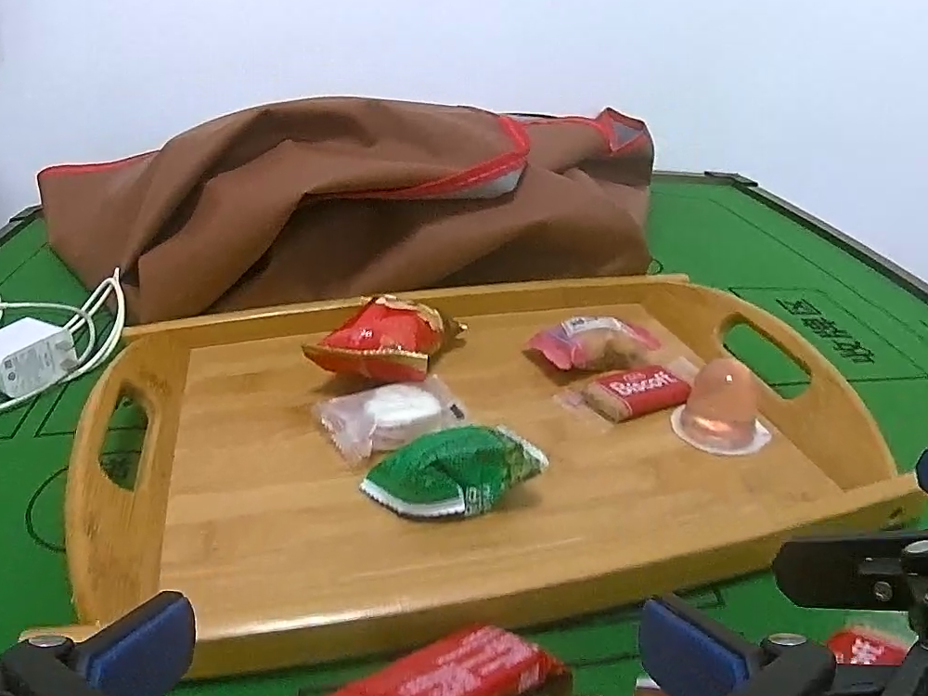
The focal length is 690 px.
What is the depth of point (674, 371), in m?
0.365
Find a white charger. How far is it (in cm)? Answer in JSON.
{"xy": [23, 356], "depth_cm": 36.9}
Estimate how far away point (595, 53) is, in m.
0.779
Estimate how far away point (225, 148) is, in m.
0.404
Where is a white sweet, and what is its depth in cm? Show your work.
Location: (388, 421)
Edges: (328, 437), (446, 389)
Span in pixels = √((446 − 328)² + (437 − 389)²) = 127 px
Actual span ≈ 6.0 cm
Depth = focal length × actual span ÷ span in pixels = 690 × 6.0 ÷ 127 = 32.6 cm
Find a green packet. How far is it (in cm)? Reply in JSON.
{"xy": [453, 482], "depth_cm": 26.2}
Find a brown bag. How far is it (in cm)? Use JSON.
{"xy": [353, 208], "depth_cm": 40.5}
